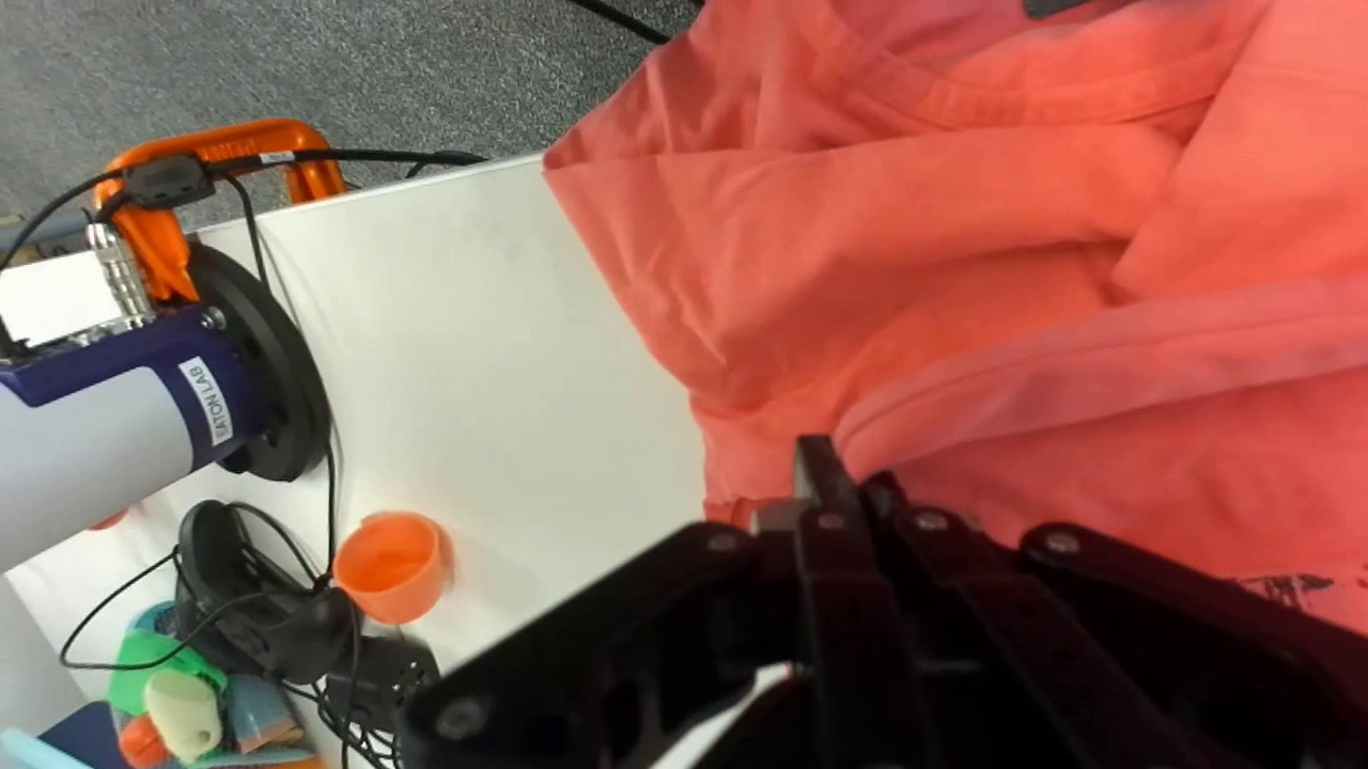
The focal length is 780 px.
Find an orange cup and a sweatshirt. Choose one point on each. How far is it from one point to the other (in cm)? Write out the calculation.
Orange cup: at (390, 566), depth ≈ 48.1 cm
Sweatshirt: at (963, 202), depth ≈ 21.0 cm
Offset in the image plane ≈ 30.2 cm
Depth offset = 48.1 - 21.0 = 27.1 cm
Straight-line distance = √(offset in the image plane² + depth offset²) = √(30.2² + 27.1²) = 40.6 cm
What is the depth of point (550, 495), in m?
0.415
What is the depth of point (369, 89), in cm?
135.1
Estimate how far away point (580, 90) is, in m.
1.177
